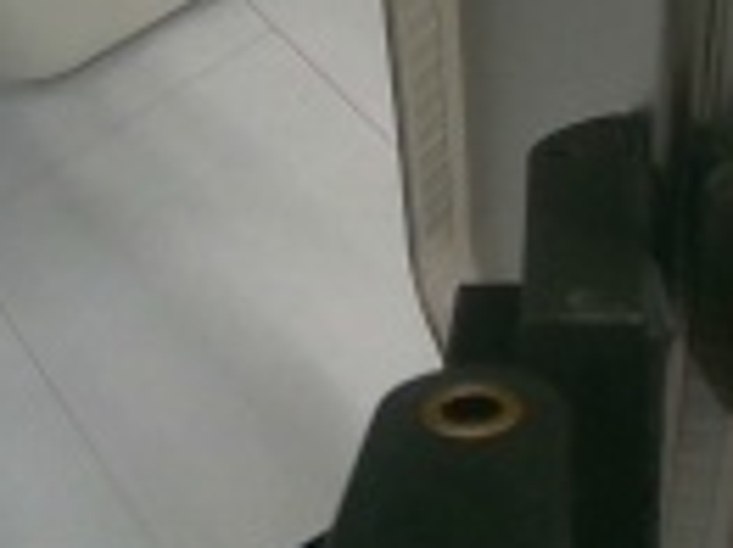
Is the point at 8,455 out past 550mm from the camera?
Nope.
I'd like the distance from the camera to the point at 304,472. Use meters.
About 0.253m.
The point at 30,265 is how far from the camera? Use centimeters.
29.9cm or so.
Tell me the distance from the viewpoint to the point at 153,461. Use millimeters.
The camera is 263mm from the point at 153,461.
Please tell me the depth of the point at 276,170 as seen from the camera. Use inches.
11.7in.
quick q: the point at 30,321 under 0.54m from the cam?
Yep.
